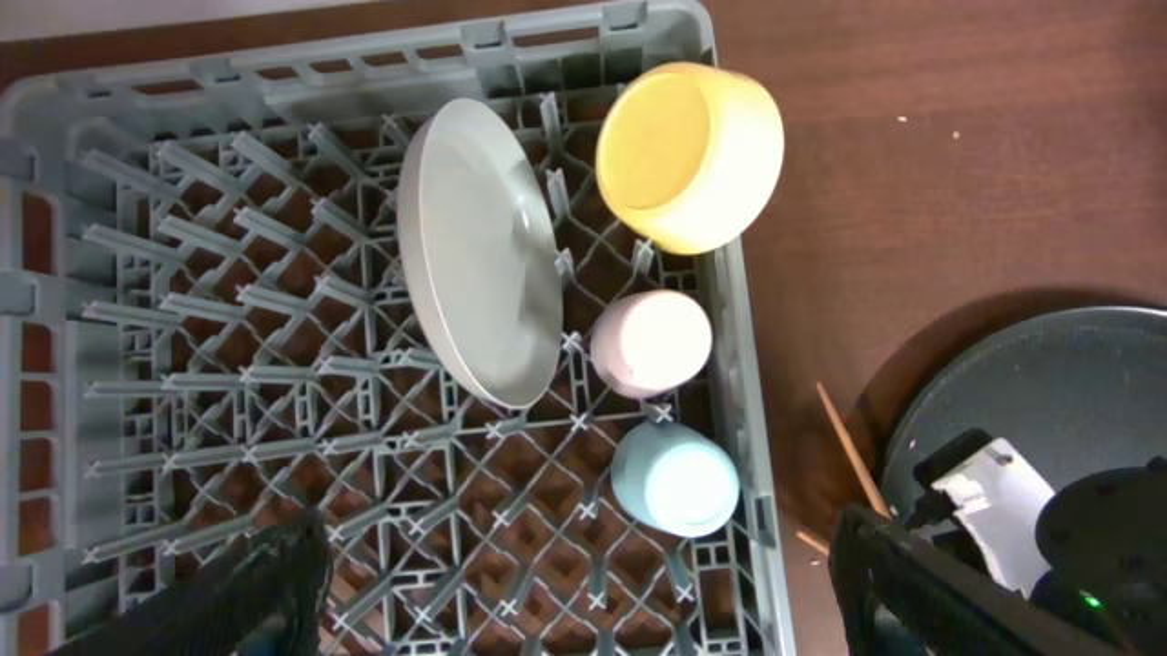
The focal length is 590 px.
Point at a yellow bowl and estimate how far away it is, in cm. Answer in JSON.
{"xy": [690, 144], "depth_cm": 33.2}
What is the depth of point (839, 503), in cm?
44.3
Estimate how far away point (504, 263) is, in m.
0.405
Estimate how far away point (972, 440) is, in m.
0.319
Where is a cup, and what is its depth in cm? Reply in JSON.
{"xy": [675, 474], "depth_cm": 34.7}
